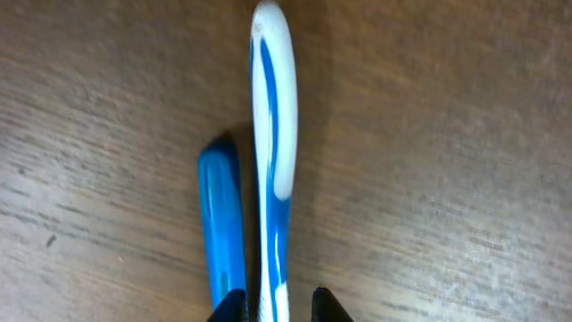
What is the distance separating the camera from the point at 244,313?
0.085 m

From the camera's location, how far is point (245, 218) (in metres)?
0.119

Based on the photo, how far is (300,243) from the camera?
0.398 ft

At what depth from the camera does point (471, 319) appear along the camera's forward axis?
12.7 cm

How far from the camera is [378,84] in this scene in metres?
0.098

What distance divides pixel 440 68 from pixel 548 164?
42mm

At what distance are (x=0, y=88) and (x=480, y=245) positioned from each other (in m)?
0.153

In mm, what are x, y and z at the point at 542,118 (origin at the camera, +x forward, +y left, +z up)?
(97, -67, 11)

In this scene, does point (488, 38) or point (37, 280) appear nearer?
point (488, 38)

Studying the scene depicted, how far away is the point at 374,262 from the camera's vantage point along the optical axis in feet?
0.399

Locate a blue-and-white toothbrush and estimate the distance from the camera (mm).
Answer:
[272, 175], 99 mm

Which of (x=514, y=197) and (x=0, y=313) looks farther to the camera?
(x=0, y=313)

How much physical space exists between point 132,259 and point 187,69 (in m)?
0.073

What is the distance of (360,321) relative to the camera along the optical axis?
0.437ft

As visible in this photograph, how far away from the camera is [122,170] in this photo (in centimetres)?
11.7

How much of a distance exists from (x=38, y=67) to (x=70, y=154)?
0.088 feet

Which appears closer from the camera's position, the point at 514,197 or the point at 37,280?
the point at 514,197

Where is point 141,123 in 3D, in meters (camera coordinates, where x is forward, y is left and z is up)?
(0.109, 0.042, 0.011)
